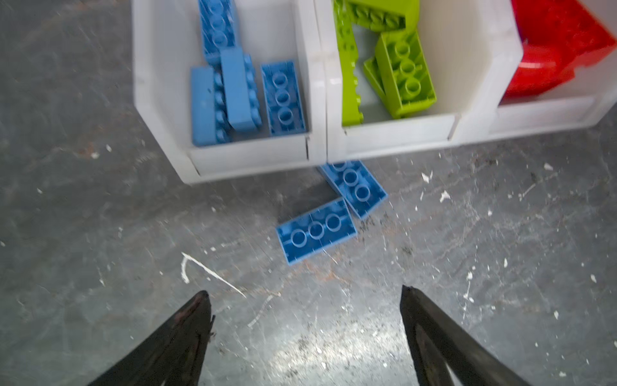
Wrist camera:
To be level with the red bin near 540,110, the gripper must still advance 4.8 in.
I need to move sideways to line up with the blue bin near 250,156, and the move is 1.8 in left.
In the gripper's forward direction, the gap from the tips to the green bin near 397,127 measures 4.3 in.
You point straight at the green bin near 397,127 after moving 2.9 in right and 1.9 in up.
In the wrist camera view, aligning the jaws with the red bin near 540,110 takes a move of 7.7 in right and 2.3 in up.
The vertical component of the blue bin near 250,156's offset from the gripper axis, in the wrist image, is 1.1 in up.
